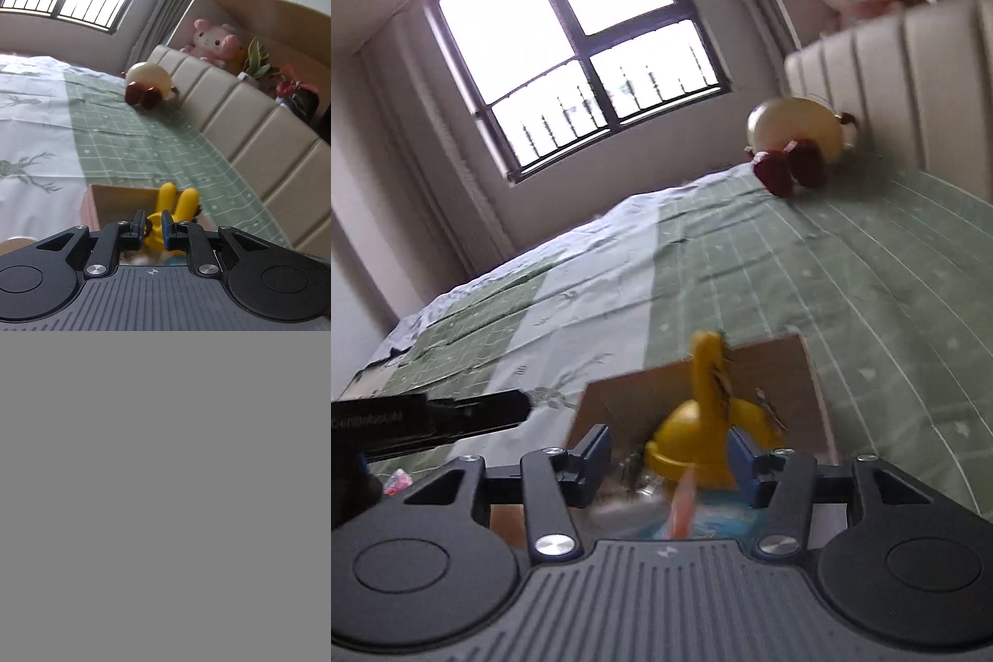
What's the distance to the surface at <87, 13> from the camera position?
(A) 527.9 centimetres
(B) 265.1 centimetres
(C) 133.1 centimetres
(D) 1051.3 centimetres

C

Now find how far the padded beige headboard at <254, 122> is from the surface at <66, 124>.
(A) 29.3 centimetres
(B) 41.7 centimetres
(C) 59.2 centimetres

C

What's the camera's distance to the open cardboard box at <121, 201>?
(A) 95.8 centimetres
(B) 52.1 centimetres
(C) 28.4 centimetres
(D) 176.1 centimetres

C

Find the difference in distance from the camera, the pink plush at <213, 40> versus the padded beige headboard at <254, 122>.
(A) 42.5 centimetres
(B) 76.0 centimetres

A

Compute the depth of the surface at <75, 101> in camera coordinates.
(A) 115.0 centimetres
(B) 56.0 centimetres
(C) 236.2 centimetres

B

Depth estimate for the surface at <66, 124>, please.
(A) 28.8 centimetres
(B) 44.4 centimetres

B

